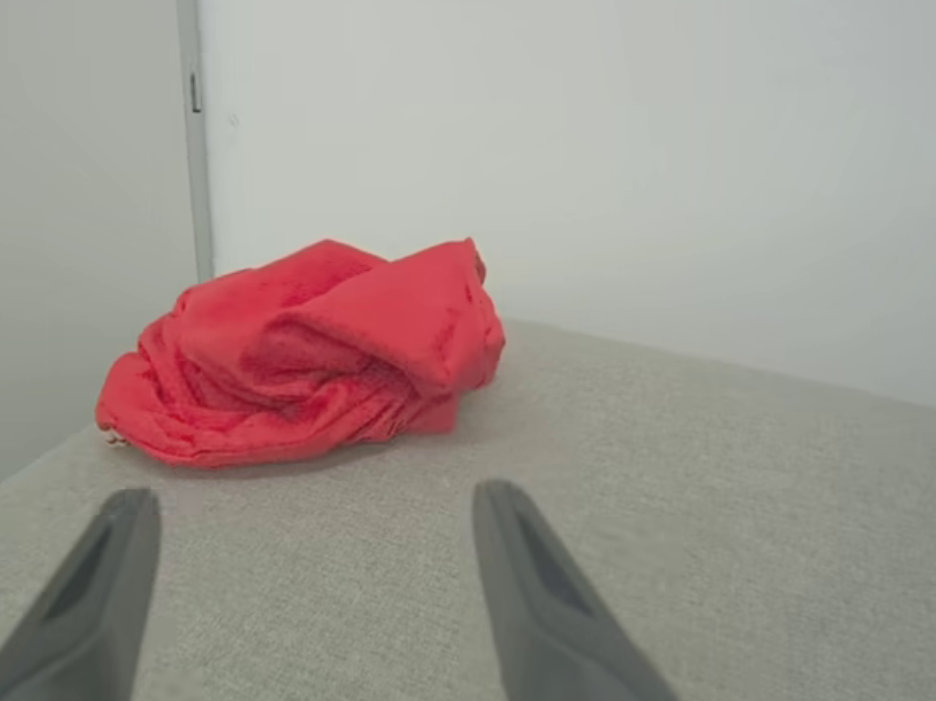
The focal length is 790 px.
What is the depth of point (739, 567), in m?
0.308
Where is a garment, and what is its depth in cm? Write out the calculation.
Position in the image: (309, 352)
Endpoints: (104, 390), (496, 315)
Span in pixels = √((496 − 104)² + (390 − 315)²) = 399 px
Physical span ≈ 19.6 cm
Distance from the camera = focal length × physical span ÷ span in pixels = 790 × 19.6 ÷ 399 = 38.8 cm
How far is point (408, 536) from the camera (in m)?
0.326
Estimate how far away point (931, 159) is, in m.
0.560
